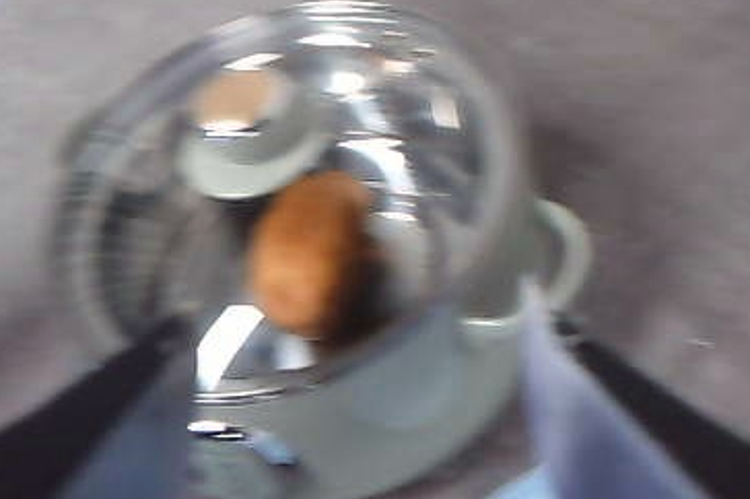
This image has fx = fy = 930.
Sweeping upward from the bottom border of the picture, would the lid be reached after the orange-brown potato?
yes
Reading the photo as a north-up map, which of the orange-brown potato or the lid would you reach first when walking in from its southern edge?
the orange-brown potato
